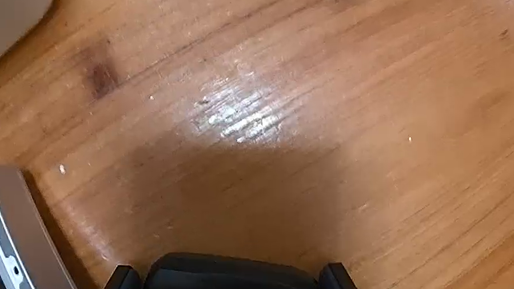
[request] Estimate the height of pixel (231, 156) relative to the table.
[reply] about 0.0 cm
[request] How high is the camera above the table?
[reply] about 11.1 cm
